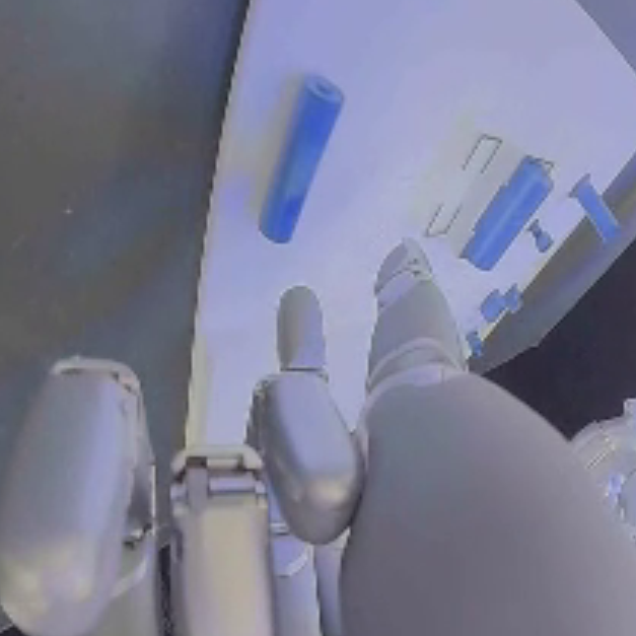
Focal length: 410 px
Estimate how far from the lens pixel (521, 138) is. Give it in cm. roughly 20.6 centimetres
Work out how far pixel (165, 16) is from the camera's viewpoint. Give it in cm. roughly 9.8 centimetres
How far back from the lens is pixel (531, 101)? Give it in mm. roughly 187 millimetres
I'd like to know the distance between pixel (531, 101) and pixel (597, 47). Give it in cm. roughly 5.1 centimetres
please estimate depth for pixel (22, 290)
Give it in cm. roughly 12.5 centimetres
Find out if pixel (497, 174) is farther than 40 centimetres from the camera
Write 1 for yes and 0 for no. 0
